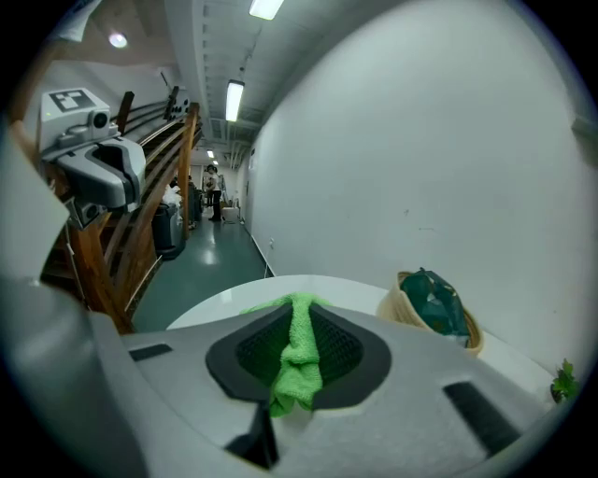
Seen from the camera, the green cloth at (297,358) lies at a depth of 7.6 cm.
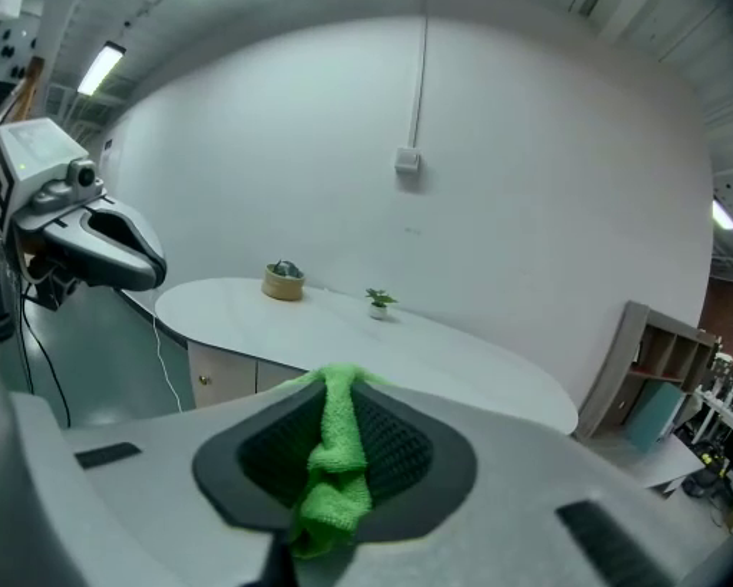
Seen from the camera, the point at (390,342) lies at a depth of 58.7 cm.
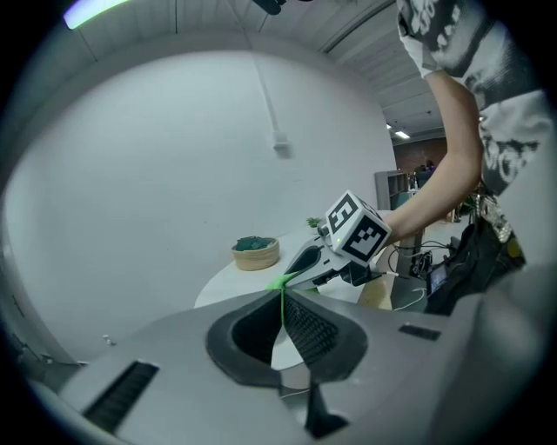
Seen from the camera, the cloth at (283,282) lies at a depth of 22.8 cm.
